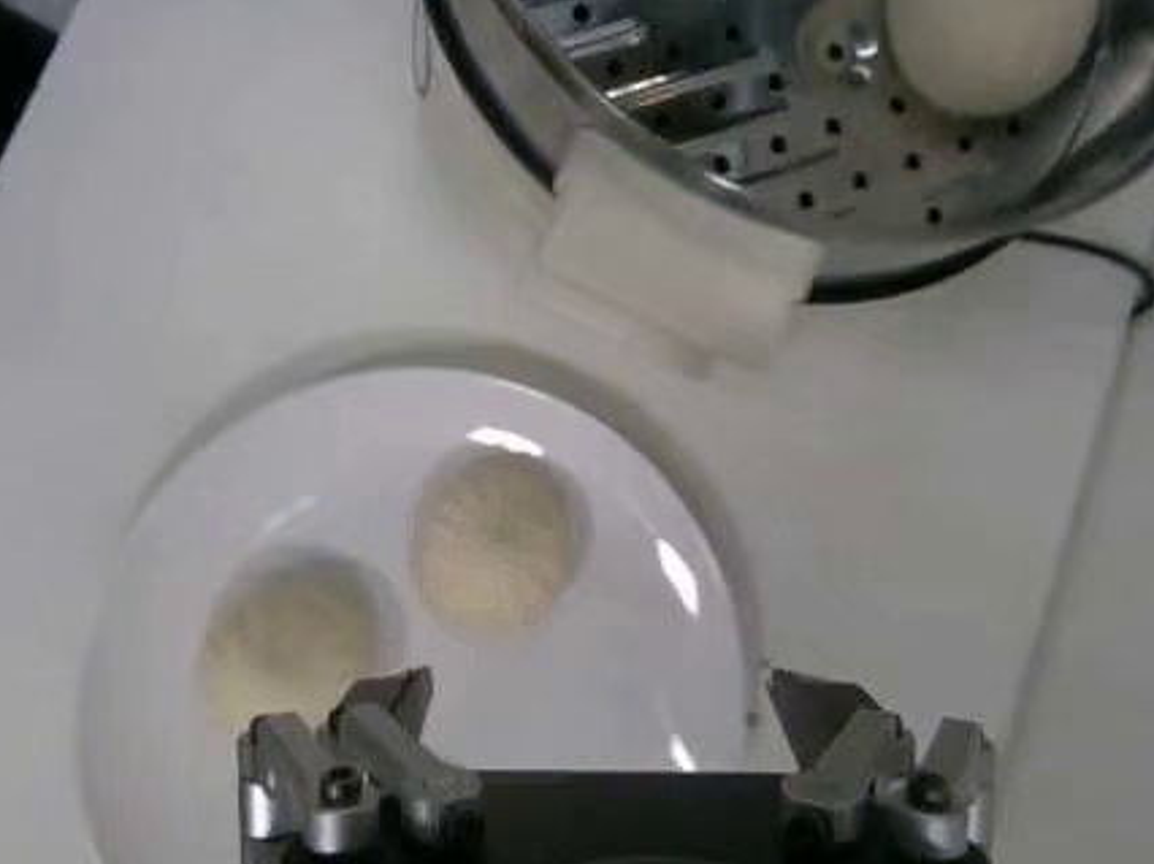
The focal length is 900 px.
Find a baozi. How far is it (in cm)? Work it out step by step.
Pixel: (995, 36)
Edges: (892, 47), (1084, 47)
Size in pixels = 1084 - 892 = 192 px
Physical size ≈ 6.6 cm
Distance from the camera = focal length * physical size / size in pixels = 900 * 6.6 / 192 = 30.9 cm
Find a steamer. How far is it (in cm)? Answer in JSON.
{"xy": [773, 147], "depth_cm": 33.9}
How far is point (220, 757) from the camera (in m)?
0.418
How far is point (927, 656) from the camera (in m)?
0.494
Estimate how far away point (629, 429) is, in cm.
47.0
